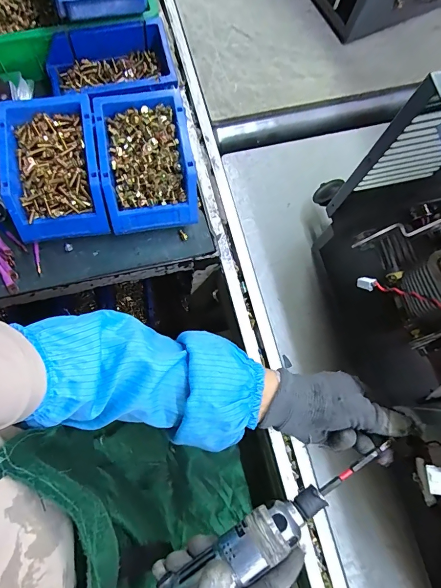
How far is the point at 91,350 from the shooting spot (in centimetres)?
28.1

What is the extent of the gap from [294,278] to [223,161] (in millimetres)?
197

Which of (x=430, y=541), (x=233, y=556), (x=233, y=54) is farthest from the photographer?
(x=233, y=54)

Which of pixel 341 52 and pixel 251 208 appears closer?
pixel 251 208

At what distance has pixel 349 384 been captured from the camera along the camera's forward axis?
346 mm

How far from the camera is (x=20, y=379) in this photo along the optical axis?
0.741ft

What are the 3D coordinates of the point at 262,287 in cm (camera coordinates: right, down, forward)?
(5.4, -0.8, 47.4)

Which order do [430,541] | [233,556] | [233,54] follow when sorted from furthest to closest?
1. [233,54]
2. [430,541]
3. [233,556]

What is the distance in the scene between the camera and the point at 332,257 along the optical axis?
1.560 feet

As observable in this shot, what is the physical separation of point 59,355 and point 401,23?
701 mm

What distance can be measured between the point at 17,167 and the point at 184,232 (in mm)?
210

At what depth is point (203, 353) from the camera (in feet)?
1.040

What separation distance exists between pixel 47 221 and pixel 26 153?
8.2 centimetres

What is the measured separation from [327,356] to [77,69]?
497 millimetres

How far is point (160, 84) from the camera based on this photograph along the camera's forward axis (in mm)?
427

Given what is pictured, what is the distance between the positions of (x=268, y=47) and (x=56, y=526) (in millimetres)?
675

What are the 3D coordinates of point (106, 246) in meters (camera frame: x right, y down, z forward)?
(-0.148, -0.061, 0.441)

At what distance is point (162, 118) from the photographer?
0.423 metres

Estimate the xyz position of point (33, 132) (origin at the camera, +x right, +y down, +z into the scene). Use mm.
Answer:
(-221, -191, 402)

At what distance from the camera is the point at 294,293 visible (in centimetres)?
47.4

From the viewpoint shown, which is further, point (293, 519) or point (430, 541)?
point (430, 541)

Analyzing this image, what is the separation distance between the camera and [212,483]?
0.461 metres
